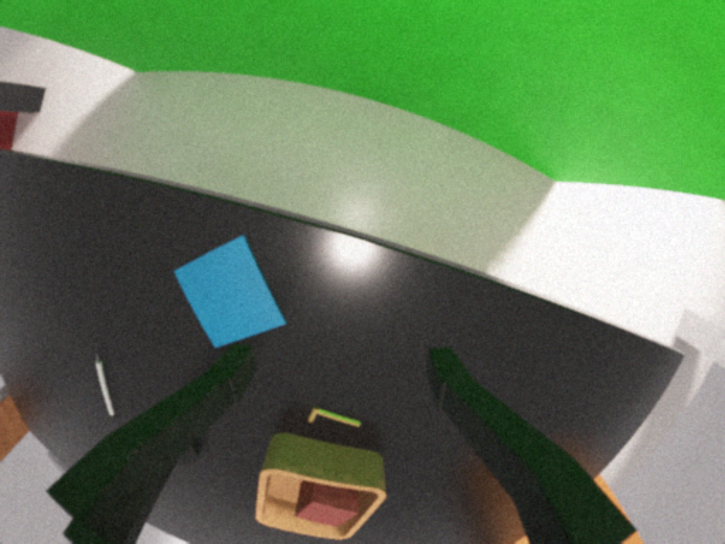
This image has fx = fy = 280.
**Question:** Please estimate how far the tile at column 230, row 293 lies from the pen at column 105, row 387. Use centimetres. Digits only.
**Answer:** 28.9

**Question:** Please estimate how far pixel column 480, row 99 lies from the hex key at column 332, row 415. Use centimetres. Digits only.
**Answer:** 66.4

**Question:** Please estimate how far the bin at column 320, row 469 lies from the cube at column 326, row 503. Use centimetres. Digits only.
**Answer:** 5.2

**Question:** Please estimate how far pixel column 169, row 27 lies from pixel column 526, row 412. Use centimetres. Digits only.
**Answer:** 99.9

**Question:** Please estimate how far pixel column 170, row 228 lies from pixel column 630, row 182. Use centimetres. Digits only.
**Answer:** 92.9

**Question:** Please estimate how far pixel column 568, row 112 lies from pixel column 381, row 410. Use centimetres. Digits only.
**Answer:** 59.6

